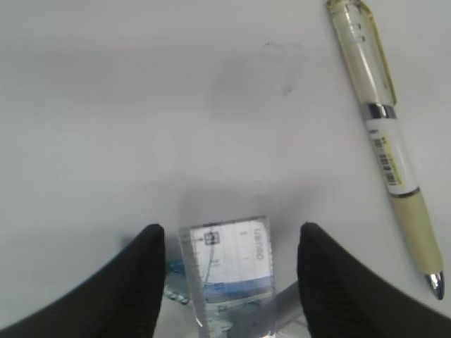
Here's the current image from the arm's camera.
What distance is the beige pen at pixel column 380, row 127 from the camera at? roughly 5.4 inches
To line the hand up with the beige pen at pixel column 380, row 127, how far left or right, and how far up or down? right 2.3 inches, then up 1.4 inches
